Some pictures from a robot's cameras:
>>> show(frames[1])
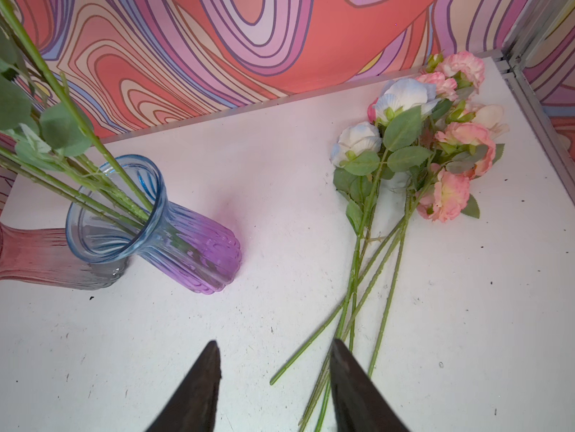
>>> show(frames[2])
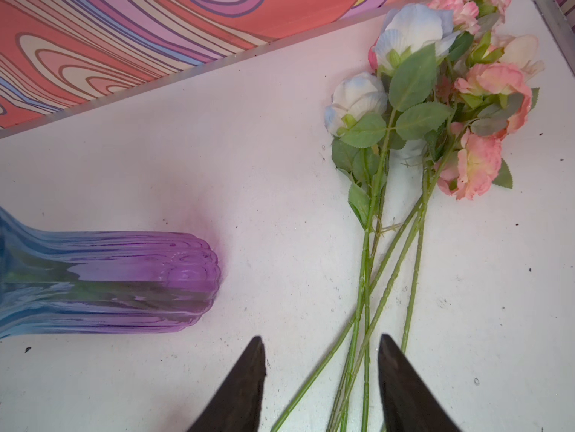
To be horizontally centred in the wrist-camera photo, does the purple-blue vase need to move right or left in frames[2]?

right

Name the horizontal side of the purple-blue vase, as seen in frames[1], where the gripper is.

right

